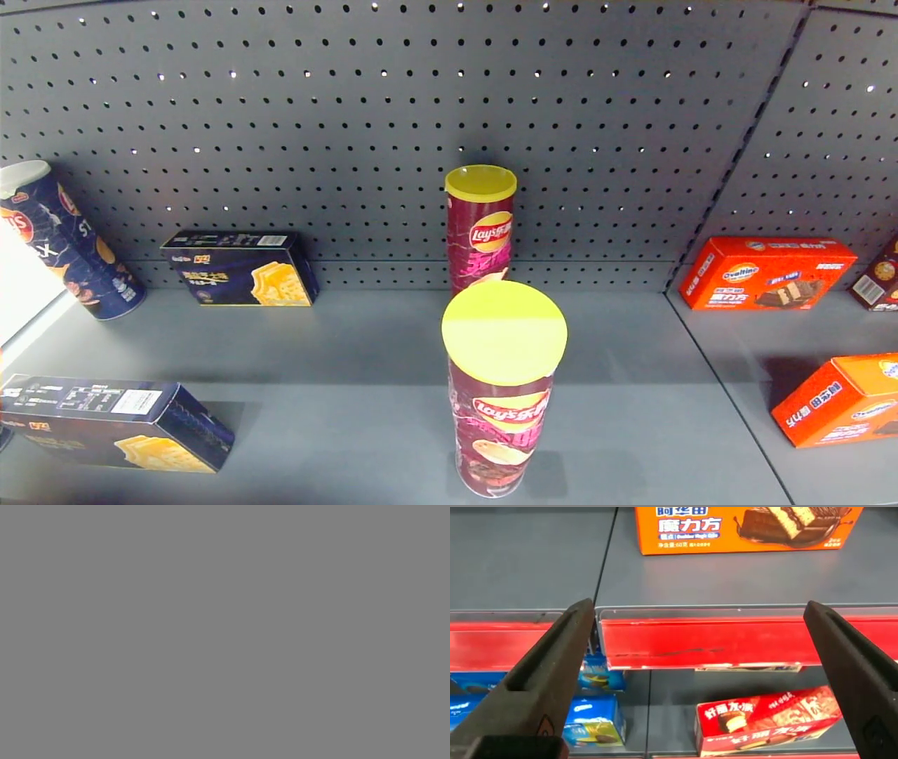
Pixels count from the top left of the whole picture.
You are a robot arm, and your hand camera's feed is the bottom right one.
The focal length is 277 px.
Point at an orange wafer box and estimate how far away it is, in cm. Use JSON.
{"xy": [750, 508], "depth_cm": 21.3}
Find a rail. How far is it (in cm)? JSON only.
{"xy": [750, 638], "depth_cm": 20.8}
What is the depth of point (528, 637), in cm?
20.8
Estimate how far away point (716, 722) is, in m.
0.450
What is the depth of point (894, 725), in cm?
7.2
